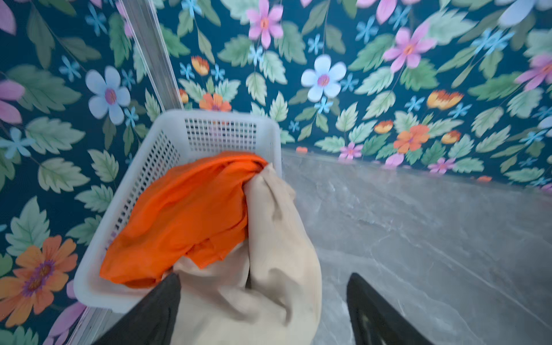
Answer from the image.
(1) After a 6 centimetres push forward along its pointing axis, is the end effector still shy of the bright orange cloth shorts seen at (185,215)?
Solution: Yes.
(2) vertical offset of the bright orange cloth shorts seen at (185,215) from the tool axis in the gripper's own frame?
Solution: Down 6.4 centimetres.
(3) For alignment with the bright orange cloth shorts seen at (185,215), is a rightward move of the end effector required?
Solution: No.
